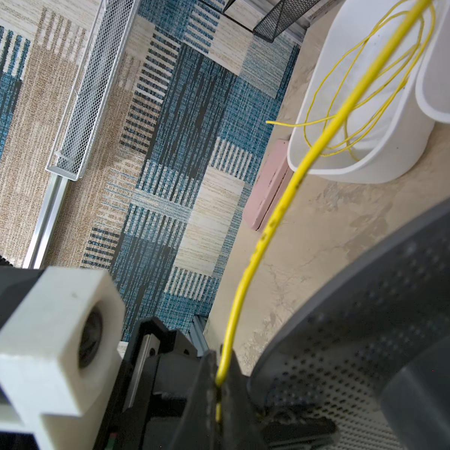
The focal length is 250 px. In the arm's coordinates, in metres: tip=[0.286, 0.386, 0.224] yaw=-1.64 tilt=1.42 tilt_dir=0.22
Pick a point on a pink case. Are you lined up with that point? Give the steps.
Pink case: at (275, 172)
Spot straight below the gripper: (215, 366)
Gap right in the image ~ -0.090 m (as if seen from straight overhead; perspective puts the point's pixel right of the landing spot)
Gap up in the image ~ 0.346 m
Image right, in the arm's axes = (cos(yaw), sin(yaw)) = (cos(-1.64), sin(-1.64)) = (-0.069, -0.998)
Image up, in the arm's axes = (-sin(yaw), cos(yaw)) = (0.998, -0.069)
Move = gap right * image right + gap up * image up = -0.090 * (-0.069, -0.998) + 0.346 * (0.998, -0.069) = (0.352, 0.066) m
Goal = tip + move = (0.286, 0.386) + (0.352, 0.066) = (0.638, 0.452) m
Length of the move = sqrt(0.352**2 + 0.066**2) = 0.358 m
Lined up (within 0.02 m)? 0.358 >= 0.02, so no
